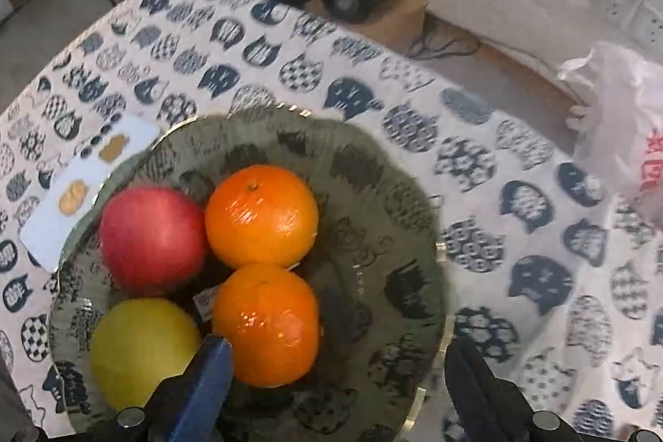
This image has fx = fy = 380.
**Question:** Packing a shelf left to right in the order shown in the photo, does the orange at (265, 309) go in after or before the red apple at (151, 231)?
**Answer:** After

**Question:** Claim one: the red apple sits left of the orange at (265, 309). Claim two: the red apple sits right of the orange at (265, 309). Which claim is false, the first claim or the second claim?
**Answer:** The second claim

**Question:** Would the red apple have a bigger row number than the orange at (265, 309) in an image array where row 0 is the top?
**Answer:** No

